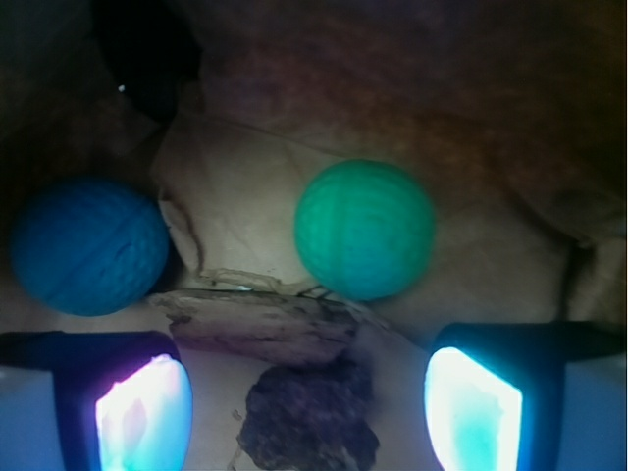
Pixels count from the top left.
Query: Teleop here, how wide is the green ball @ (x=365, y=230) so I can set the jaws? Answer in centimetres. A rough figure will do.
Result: 4 cm
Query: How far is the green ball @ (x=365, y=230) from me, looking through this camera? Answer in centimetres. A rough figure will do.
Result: 8 cm
